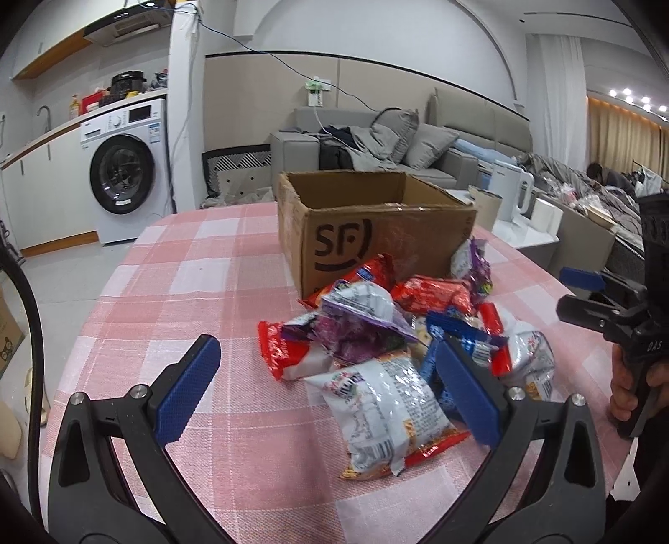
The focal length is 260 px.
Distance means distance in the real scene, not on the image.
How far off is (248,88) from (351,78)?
40.06 inches

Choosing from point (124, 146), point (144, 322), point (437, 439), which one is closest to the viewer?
point (437, 439)

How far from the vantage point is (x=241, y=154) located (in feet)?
7.404

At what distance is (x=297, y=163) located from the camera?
1.616 metres

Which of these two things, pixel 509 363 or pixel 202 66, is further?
pixel 202 66

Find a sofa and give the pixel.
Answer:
(460, 166)

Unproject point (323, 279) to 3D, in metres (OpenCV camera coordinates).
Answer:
(-0.005, 0.019, 0.304)

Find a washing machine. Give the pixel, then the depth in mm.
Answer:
(126,172), 1411 mm

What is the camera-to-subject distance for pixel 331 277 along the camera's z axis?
1.000 ft

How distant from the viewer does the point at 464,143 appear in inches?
89.70

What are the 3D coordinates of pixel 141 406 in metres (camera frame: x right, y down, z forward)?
(-0.056, 0.044, 0.054)

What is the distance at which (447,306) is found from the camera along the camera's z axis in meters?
0.241

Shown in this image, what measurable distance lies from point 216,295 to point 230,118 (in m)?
2.323

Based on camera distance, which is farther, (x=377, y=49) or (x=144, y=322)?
(x=377, y=49)

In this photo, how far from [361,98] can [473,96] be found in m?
1.711

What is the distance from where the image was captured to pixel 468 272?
29.5 cm

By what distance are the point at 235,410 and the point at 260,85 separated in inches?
99.62

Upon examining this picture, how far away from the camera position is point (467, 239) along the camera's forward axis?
1.126 feet

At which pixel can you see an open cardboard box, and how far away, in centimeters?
(368, 234), 28.7 centimeters

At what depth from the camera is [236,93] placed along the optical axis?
74.38 inches
